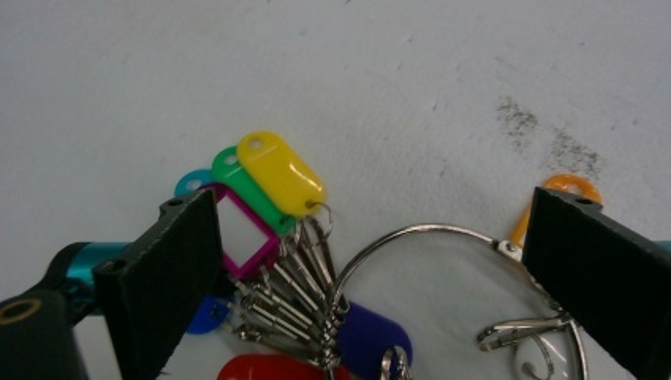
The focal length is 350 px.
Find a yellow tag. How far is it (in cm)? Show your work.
Location: (285, 178)
Edges: (263, 189), (299, 156)
Size in the image = √((299 − 263)² + (189 − 156)²) = 49 px
Actual size ≈ 2.1 cm
Distance = focal length × actual size ÷ size in the image = 350 × 2.1 ÷ 49 = 15.0 cm
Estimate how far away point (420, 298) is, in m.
0.129
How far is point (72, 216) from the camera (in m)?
0.149
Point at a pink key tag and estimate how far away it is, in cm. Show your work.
Location: (250, 241)
Edges: (237, 195), (256, 274)
Size in the image = √((256 − 237)² + (274 − 195)²) = 81 px
Actual size ≈ 3.1 cm
Distance = focal length × actual size ÷ size in the image = 350 × 3.1 ÷ 81 = 13.4 cm
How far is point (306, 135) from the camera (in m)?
0.157
